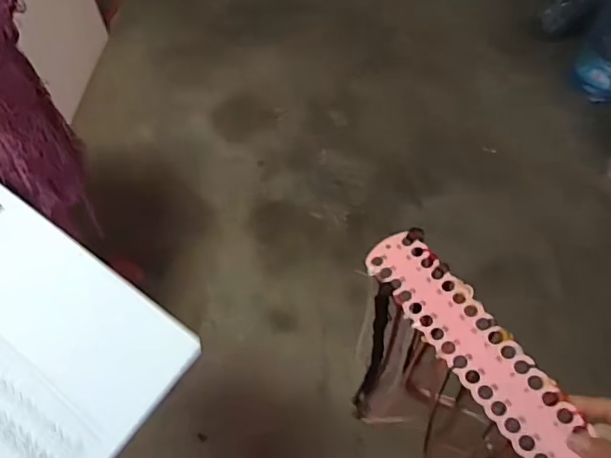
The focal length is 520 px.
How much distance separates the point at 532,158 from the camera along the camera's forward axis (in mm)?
1988

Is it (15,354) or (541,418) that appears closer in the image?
(15,354)

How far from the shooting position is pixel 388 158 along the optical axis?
1848 mm

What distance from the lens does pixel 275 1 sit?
7.521 feet

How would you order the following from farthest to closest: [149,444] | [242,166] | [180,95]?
[180,95]
[242,166]
[149,444]

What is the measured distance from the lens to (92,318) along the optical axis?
34.9cm

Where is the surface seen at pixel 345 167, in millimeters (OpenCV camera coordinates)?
(140, -213, 1845)

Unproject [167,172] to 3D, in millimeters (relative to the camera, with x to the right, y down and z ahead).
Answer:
(-483, -195, 1840)

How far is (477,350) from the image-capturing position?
0.450 meters

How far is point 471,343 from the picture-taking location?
1.488 ft

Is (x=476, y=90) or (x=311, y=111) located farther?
(x=476, y=90)

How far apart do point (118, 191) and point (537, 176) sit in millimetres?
1488

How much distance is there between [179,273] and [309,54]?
0.950m

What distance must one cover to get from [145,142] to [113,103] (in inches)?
8.18

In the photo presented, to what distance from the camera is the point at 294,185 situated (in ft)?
6.012

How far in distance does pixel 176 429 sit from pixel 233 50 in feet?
4.726

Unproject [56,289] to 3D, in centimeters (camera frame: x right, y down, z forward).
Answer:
(-17.0, 4.1, 35.5)

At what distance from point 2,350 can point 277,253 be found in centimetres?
132.1

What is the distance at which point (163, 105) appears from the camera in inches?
78.45

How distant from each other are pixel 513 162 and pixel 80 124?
1.601 metres

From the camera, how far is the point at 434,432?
80.9cm

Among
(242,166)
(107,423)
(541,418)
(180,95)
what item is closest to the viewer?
(107,423)

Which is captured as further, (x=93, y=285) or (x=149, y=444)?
(x=149, y=444)
